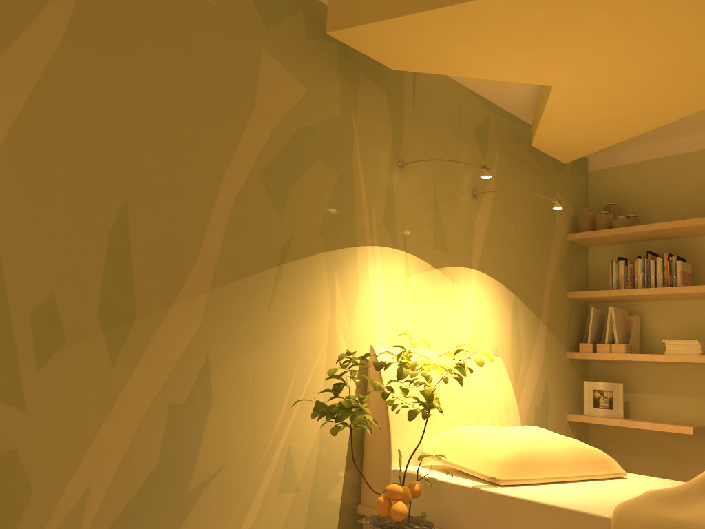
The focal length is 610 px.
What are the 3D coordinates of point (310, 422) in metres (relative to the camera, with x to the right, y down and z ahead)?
(-0.17, 0.65, 2.53)

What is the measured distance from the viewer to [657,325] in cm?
394

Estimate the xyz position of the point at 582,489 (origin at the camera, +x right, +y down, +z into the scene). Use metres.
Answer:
(0.87, 0.85, 2.31)

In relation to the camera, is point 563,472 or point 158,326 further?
point 563,472

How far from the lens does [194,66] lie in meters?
2.28

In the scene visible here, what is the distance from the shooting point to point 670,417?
3795mm

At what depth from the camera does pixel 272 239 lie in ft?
8.09

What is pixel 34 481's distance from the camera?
1.80m

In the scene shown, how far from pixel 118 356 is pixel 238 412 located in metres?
0.52

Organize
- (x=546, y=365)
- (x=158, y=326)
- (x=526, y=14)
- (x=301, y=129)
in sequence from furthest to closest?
(x=546, y=365) → (x=301, y=129) → (x=526, y=14) → (x=158, y=326)

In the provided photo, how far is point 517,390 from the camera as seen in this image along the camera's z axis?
11.8 feet

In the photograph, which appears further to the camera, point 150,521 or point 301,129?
point 301,129

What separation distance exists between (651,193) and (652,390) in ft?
4.28

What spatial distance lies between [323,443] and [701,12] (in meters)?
2.22

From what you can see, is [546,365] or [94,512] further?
[546,365]

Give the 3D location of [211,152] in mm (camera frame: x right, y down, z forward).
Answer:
(-534, -422, 2304)

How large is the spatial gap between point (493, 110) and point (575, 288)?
4.55 ft

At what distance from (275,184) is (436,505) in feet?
4.62

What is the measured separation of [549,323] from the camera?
3.91m

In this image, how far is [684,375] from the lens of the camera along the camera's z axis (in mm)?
3777

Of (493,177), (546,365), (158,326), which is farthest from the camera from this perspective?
(546,365)

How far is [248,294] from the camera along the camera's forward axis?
2.37 metres

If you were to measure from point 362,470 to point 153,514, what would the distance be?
97 cm
